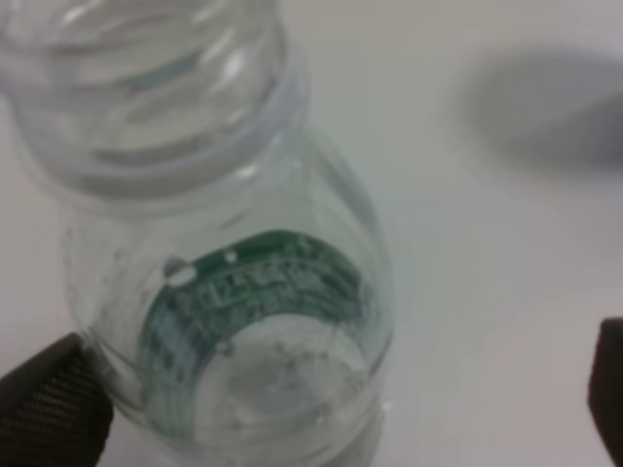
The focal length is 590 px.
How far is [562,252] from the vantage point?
0.761 ft

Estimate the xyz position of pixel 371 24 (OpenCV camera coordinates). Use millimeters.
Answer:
(34, -115, 335)

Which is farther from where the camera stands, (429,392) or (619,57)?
(619,57)

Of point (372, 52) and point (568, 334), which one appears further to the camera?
point (372, 52)

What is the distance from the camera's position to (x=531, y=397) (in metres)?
0.198

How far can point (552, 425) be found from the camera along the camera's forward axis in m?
0.192

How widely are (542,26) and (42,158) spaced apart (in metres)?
0.268

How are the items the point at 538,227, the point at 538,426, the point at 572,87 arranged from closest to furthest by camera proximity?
1. the point at 538,426
2. the point at 538,227
3. the point at 572,87

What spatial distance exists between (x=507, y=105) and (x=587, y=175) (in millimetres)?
53

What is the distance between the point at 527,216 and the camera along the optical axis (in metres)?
0.244

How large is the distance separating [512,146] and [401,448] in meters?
0.147

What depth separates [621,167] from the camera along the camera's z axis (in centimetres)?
25.7

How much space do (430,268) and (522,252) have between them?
1.43 inches

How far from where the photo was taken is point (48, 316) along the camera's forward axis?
23.4 centimetres

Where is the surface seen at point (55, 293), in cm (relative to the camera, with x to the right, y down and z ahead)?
(-10.3, 2.6, 24.1)

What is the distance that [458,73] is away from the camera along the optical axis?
30.4cm

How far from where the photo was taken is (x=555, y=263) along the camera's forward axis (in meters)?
0.229

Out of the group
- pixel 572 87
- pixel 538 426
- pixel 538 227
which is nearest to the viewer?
pixel 538 426

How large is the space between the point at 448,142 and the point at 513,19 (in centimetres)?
10.4

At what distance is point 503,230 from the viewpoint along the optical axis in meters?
0.241

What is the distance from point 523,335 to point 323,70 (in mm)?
173

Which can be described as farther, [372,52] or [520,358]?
[372,52]

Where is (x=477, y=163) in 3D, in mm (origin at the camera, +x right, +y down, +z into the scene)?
(74, -29, 265)
